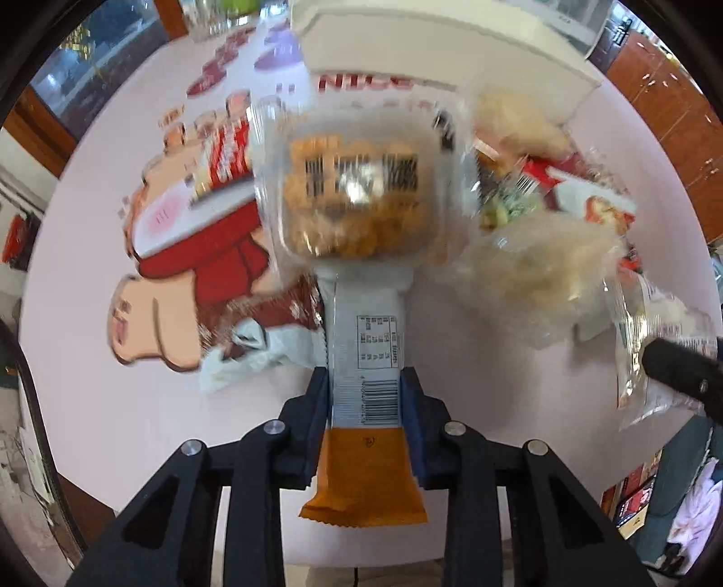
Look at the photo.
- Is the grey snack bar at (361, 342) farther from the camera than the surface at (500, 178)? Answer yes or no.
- No.
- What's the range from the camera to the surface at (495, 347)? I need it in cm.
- 14.7 cm.
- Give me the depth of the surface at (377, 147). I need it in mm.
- 101 mm.
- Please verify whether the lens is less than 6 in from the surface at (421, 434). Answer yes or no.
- Yes.
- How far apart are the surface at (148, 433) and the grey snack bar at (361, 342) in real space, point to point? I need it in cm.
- 16.2 cm.
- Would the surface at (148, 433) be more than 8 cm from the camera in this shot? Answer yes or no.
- Yes.
